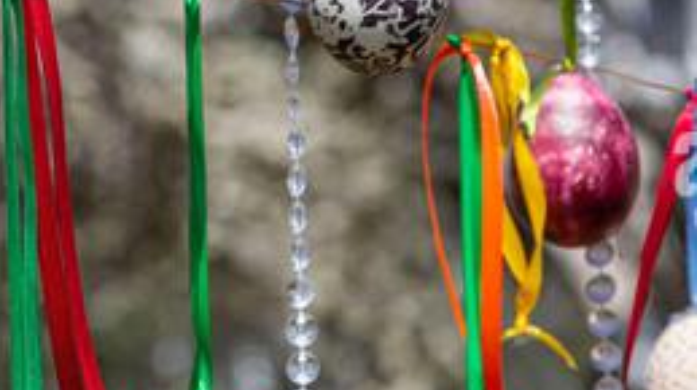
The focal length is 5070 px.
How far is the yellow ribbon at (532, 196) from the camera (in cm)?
161.3
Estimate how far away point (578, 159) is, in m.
1.61
